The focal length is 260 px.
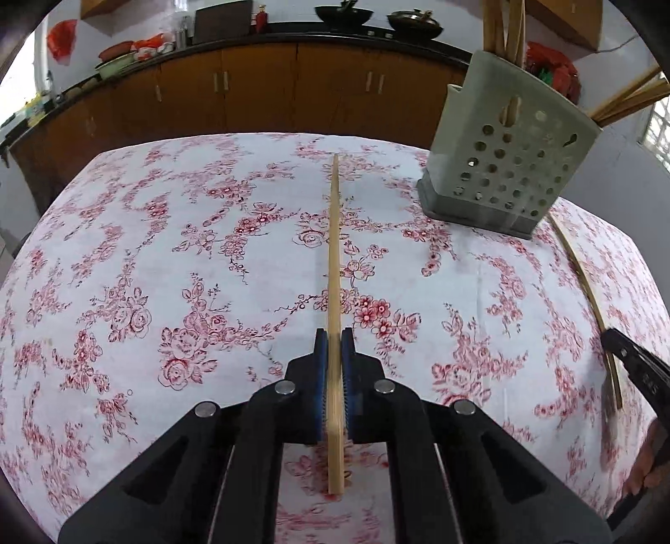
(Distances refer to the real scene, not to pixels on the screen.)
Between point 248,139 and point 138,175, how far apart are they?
0.136m

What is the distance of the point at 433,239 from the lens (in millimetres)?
188

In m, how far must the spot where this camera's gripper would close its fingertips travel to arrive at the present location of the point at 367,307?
0.029

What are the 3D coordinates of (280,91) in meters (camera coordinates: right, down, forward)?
(-0.266, -0.889, 1.030)

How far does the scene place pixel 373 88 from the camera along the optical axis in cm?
101.2

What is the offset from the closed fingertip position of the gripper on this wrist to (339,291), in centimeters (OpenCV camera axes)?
(0.3, -2.4, 1.6)

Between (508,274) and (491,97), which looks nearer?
(491,97)

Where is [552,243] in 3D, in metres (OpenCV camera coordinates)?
(0.247, -0.032, 0.215)

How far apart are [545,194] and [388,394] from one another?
0.737 feet

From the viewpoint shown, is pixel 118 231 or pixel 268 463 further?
pixel 118 231

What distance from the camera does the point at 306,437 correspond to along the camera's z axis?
62mm

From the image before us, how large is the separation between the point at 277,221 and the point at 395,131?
1293mm

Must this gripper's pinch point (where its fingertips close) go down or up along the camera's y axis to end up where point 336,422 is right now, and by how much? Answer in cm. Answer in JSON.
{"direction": "down", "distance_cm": 3.1}

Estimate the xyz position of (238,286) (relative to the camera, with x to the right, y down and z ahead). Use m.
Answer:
(-0.057, 0.009, 0.147)

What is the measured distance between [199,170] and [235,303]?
0.161 m

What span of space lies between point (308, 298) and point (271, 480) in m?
0.108

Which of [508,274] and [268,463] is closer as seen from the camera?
[268,463]

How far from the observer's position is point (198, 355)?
0.118 meters

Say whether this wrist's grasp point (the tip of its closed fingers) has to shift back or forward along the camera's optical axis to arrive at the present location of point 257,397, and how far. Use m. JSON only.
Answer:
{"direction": "back", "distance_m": 0.062}

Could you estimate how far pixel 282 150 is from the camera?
0.246 m

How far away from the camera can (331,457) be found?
0.091 metres

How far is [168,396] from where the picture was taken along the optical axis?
0.101 metres

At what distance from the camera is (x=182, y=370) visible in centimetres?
11.1

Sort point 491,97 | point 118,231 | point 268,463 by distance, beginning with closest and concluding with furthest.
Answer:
1. point 268,463
2. point 491,97
3. point 118,231

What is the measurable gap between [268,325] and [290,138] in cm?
22.2

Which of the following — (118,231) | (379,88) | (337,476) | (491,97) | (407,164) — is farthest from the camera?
(379,88)

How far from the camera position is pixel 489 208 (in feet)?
0.626
